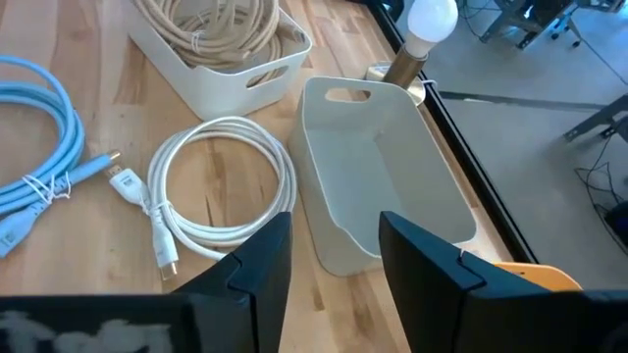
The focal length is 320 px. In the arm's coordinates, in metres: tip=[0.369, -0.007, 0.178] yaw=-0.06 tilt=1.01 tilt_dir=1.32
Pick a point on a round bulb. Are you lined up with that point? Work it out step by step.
Round bulb: pixel (433, 16)
Where the gripper would land, going straight down: (256, 328)
Error right in the image: about 0.150 m
Error up in the image: about 0.320 m
Image right, in the arm's axes = (cos(yaw), sin(yaw)) = (cos(-0.06), sin(-0.06)) = (0.998, -0.060)
Image up, in the arm's axes = (-sin(yaw), cos(yaw)) = (0.060, 0.998)
Move = error right * image right + error up * image up = 0.150 * (0.998, -0.060) + 0.320 * (0.060, 0.998) = (0.169, 0.310) m
Target = tip + move = (0.369, -0.007) + (0.169, 0.310) = (0.538, 0.303) m
Distance to move = sqrt(0.169^2 + 0.310^2) = 0.353 m
Lined up (within 0.02 m)? 0.353 >= 0.02, so no
